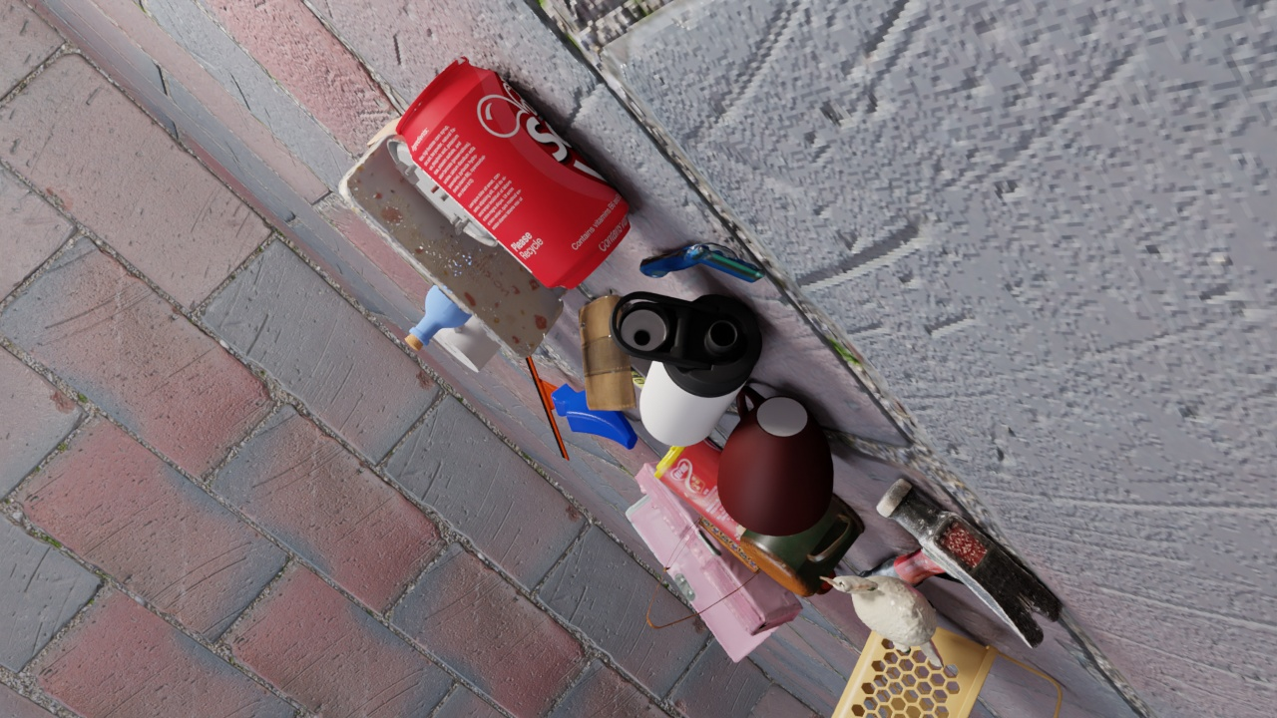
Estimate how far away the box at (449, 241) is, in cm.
80.9
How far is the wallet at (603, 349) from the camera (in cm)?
81.2
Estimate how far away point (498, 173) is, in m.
0.530
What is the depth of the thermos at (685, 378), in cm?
67.2
